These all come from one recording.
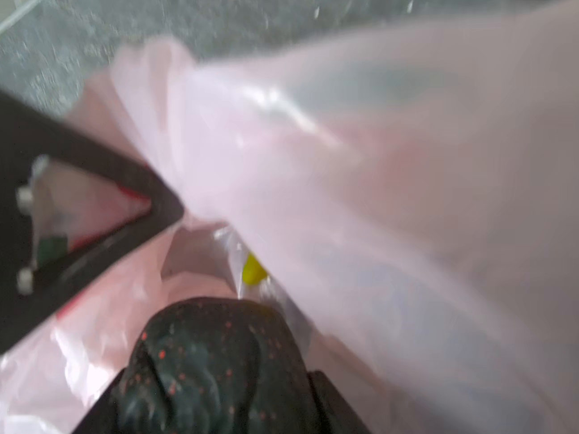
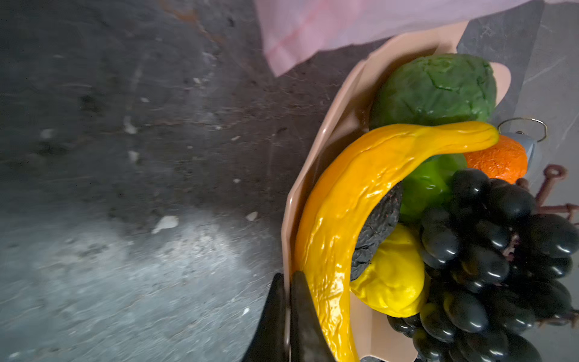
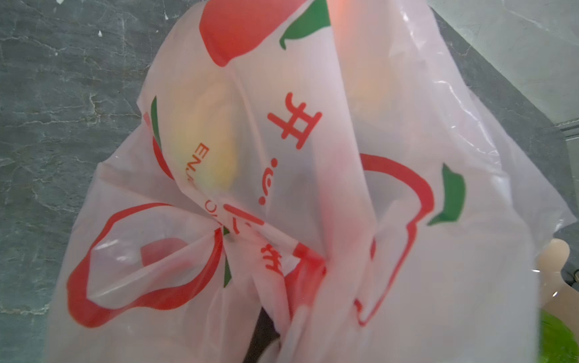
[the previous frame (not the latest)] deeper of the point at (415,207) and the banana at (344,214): the point at (415,207)
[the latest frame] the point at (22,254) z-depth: 5.1 inches
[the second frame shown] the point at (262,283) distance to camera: 6.3 inches
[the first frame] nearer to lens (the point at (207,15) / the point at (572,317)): the point at (572,317)
